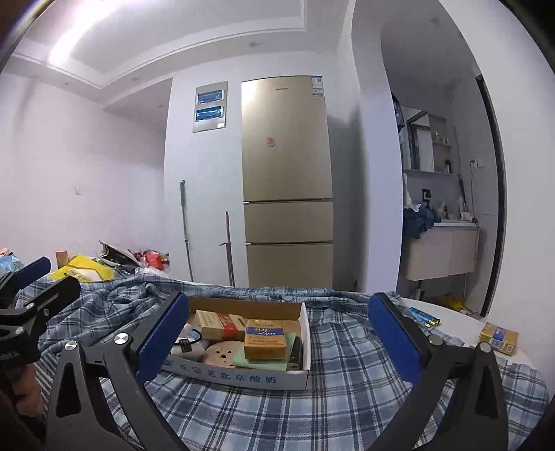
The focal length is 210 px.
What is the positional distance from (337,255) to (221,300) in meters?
1.454

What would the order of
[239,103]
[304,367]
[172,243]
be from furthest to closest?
[172,243] > [239,103] > [304,367]

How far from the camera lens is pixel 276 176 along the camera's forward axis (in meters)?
1.211

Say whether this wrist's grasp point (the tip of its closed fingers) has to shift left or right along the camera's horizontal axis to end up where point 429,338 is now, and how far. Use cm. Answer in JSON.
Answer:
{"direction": "right", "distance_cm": 6.1}

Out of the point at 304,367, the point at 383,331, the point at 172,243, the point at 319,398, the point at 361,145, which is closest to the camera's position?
the point at 383,331

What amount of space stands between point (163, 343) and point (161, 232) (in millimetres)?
3633

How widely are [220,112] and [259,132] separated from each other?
799 mm

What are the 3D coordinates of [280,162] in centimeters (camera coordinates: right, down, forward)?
(2.3, -40.4, 119.6)

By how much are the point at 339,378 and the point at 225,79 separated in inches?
88.06

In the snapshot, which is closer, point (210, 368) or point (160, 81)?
point (210, 368)

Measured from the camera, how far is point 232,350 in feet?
0.891

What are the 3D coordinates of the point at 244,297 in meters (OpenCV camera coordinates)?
(-0.076, 0.155, 0.482)

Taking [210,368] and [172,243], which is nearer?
[210,368]

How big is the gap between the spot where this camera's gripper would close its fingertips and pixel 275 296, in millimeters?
370

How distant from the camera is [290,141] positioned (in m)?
1.174

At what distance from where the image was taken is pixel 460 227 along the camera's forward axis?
1.156 meters

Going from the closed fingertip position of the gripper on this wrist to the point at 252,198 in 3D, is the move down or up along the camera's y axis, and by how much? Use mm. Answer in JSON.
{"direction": "up", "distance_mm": 229}

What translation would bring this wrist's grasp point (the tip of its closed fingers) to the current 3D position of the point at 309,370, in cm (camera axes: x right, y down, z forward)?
(3.6, 12.2, 7.6)

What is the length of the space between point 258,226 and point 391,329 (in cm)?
119.5

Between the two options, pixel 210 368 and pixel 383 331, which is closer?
pixel 383 331

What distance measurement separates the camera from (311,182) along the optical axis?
119.7 cm

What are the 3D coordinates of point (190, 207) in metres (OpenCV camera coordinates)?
(-0.782, -0.221, 1.819)

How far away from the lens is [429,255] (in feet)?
4.015

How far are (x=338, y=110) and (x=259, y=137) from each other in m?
0.896

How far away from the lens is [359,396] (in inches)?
7.34

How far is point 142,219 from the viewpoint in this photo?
2859 mm

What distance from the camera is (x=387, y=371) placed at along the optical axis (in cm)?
21.7
